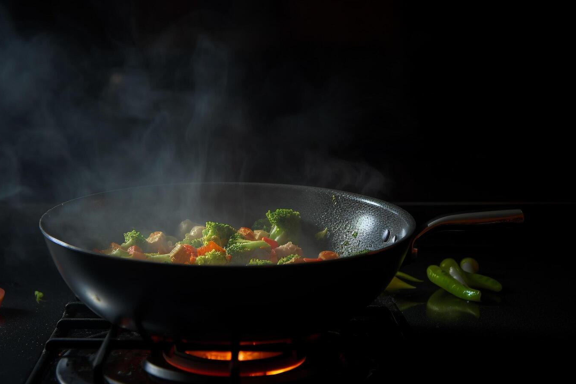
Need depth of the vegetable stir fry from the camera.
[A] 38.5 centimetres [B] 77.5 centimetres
B

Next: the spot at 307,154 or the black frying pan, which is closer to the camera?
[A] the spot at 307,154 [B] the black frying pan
B

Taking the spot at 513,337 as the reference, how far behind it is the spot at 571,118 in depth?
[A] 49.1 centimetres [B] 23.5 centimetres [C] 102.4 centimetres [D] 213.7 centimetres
B

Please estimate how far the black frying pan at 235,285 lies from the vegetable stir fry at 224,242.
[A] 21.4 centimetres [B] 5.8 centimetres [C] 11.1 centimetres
A

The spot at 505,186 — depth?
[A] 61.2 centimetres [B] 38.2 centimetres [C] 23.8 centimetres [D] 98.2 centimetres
D

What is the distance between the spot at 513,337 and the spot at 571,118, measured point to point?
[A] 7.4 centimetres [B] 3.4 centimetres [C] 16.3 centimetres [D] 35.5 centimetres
D

